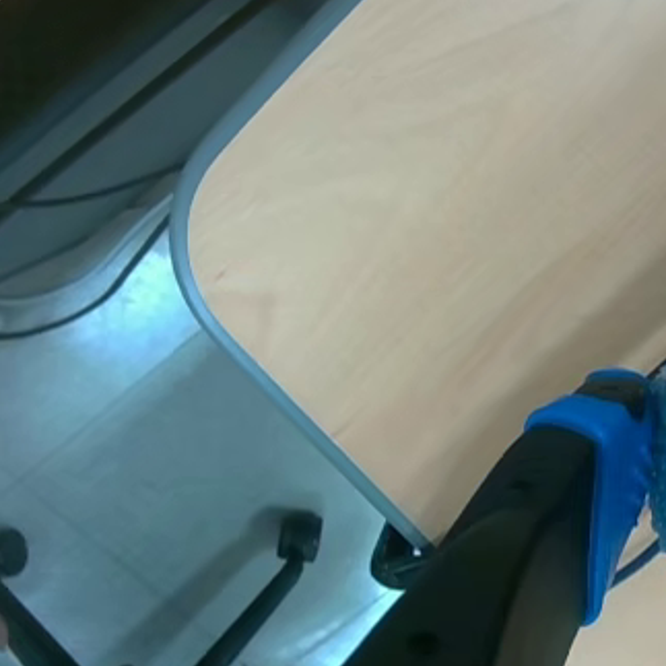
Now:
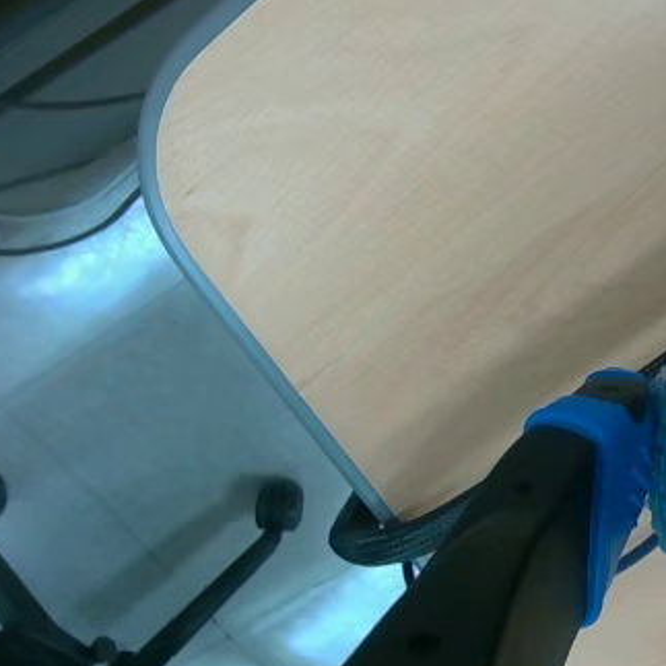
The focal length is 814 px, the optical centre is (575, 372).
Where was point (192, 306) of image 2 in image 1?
[196, 366]
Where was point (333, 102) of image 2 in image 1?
[338, 183]
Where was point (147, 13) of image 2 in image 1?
[139, 104]
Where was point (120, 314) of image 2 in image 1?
[127, 382]
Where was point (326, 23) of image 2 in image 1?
[326, 116]
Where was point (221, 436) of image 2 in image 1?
[237, 489]
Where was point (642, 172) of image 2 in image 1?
[617, 212]
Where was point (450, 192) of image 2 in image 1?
[450, 250]
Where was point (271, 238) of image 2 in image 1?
[295, 308]
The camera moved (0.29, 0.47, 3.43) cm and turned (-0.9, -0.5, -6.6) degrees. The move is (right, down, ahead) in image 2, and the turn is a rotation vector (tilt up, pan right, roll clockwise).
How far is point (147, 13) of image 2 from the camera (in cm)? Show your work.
Same point in image 1: (139, 104)
Lens distortion: small
Without the rotation = (139, 104) rotated by (0.9, 0.5, 6.6) degrees = (180, 43)
Shift in x = 180 − 147 = 33 px
Pixels from centre = 180 − 575 = -395 px
Depth = (focal length × move right − pixels from centre × move ahead) ÷ shift = (814 × 0.29 − (-395) × 3.43) ÷ 33 = (236.06 − (-1354.85)) ÷ 33 = 1590.91 ÷ 33 = 48.2 cm
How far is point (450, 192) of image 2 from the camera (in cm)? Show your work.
Same point in image 1: (450, 250)
Lens distortion: small
Without the rotation = (450, 250) rotated by (0.9, 0.5, 6.6) degrees = (473, 224)
Shift in y = 224 − 192 = 32 px
Pixels from centre = 224 − 372 = -148 px
Depth = (focal length × move down − pixels from centre × move ahead) ÷ shift = (814 × 0.47 − (-148) × 3.43) ÷ 32 = (382.58 − (-507.64)) ÷ 32 = 890.22 ÷ 32 = 27.8 cm
